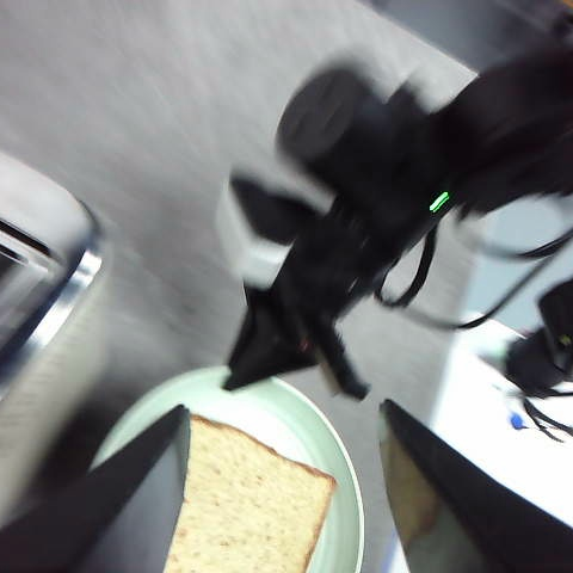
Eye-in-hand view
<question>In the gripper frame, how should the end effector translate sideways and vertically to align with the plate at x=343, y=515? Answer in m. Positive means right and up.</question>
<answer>0.041, -0.226</answer>
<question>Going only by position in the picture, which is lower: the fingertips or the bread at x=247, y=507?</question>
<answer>the bread at x=247, y=507</answer>
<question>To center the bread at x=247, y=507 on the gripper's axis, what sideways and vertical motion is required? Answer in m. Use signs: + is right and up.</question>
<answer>-0.028, -0.209</answer>
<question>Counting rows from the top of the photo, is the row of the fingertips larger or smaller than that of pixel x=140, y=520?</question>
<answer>smaller</answer>
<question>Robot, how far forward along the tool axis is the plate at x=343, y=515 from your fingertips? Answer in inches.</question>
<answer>8.3</answer>
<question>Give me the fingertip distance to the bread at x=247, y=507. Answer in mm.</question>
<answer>291</answer>
